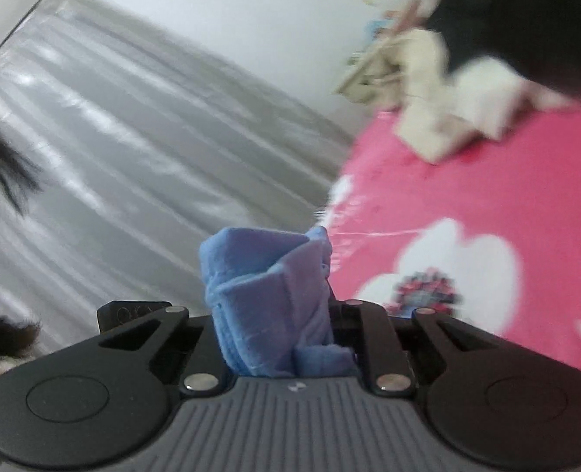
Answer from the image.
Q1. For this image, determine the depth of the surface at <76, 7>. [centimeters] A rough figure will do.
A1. approx. 118 centimeters

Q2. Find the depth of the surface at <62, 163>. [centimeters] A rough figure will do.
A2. approx. 125 centimeters

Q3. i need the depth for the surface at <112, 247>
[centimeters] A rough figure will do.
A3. approx. 135 centimeters

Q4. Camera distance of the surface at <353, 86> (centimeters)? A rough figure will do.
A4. approx. 135 centimeters

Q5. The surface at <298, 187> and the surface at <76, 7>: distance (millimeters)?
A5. approx. 1686 millimeters

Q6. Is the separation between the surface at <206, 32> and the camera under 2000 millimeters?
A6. yes

